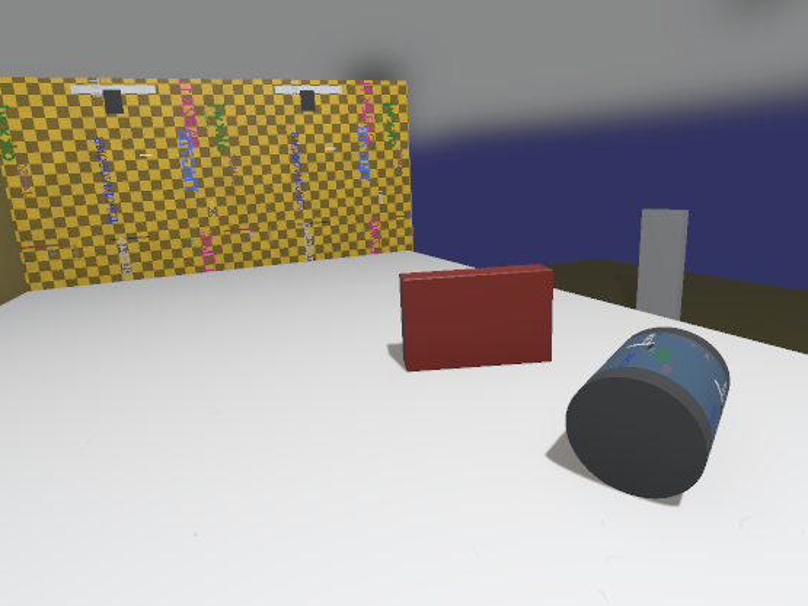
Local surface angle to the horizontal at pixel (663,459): 90°
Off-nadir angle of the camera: 76°
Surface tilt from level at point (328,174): 90°
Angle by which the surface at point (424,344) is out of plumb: 0°
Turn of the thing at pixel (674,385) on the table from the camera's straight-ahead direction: 38°
